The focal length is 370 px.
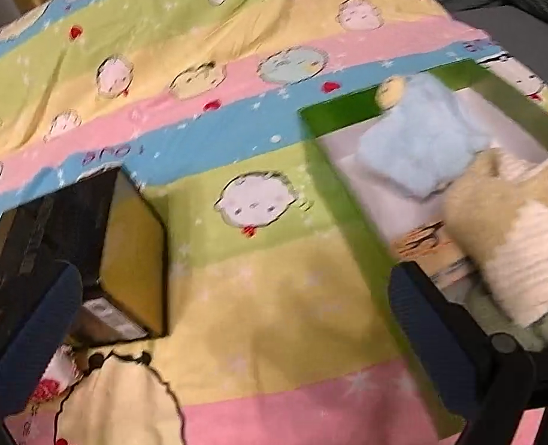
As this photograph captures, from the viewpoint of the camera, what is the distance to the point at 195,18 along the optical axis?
1.730ft

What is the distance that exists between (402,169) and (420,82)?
0.075 metres

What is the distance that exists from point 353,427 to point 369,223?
0.131 meters

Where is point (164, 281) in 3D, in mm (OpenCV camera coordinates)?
(-94, 54, 311)

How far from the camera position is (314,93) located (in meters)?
0.436

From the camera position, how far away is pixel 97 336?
25.2cm

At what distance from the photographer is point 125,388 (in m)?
0.251

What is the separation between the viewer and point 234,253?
0.318 m

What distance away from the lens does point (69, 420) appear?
0.236 meters

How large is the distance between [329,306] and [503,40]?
21.19 inches

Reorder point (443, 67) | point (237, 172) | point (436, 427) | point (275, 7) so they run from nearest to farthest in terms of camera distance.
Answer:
1. point (436, 427)
2. point (443, 67)
3. point (237, 172)
4. point (275, 7)

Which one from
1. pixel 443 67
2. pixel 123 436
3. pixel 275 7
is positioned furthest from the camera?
pixel 275 7

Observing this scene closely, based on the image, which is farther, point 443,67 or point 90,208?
point 443,67

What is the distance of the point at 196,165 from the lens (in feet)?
1.324

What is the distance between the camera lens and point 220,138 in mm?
424

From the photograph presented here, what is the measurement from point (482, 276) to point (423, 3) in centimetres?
54.4

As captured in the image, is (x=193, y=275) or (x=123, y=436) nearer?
(x=123, y=436)

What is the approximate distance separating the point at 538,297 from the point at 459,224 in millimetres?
72

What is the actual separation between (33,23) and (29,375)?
2.347ft

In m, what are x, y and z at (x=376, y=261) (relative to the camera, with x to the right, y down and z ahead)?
(0.064, 0.025, 0.223)

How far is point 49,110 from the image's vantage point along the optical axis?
0.554 m

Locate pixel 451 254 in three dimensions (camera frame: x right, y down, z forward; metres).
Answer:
(0.114, 0.024, 0.218)
